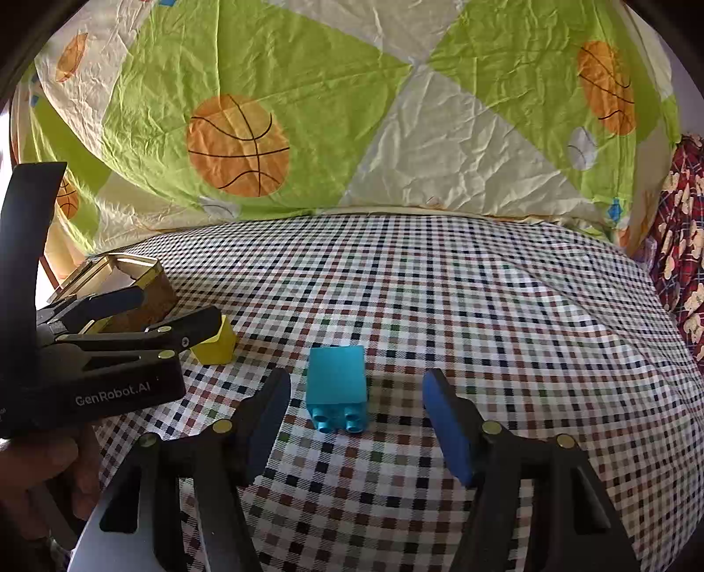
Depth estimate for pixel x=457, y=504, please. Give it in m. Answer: 0.102 m.
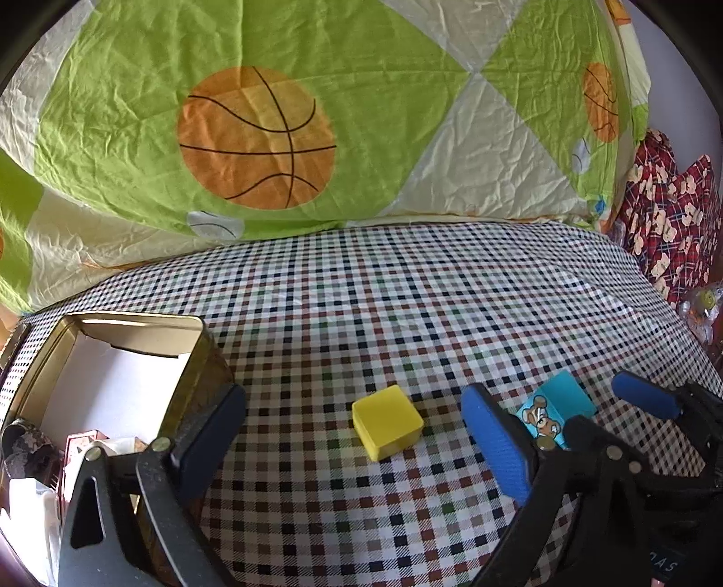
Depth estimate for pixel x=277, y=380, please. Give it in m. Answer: 0.177 m.
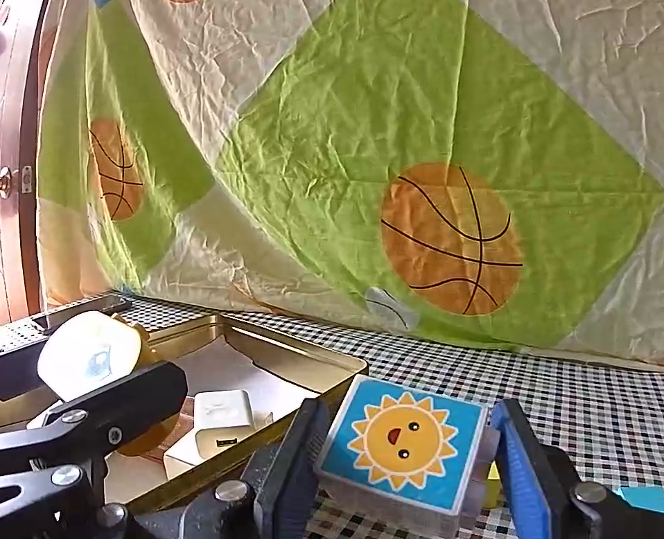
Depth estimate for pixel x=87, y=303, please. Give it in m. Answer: 0.593 m.
